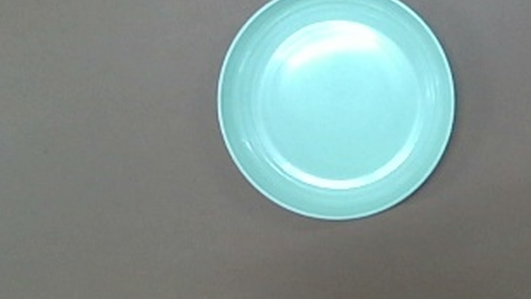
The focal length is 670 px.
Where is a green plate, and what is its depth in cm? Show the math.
Location: (243, 153)
Endpoints: (217, 101), (456, 101)
Apparent span = 456 - 217 = 239 px
Physical span ≈ 19.9 cm
Distance = focal length × physical span / apparent span = 670 × 19.9 / 239 = 55.8 cm
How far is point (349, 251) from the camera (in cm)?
58.6
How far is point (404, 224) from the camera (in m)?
0.582
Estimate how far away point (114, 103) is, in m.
0.589
